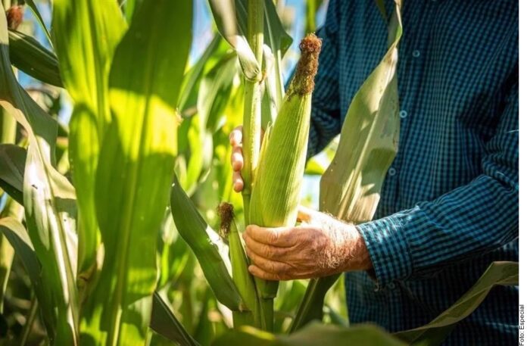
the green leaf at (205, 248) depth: 1.36 meters
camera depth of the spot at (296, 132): 1.31 meters
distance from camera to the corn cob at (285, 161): 1.32 meters
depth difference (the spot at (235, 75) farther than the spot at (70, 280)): 0.60 meters
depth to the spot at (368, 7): 1.98 meters
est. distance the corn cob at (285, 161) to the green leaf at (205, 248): 0.17 meters
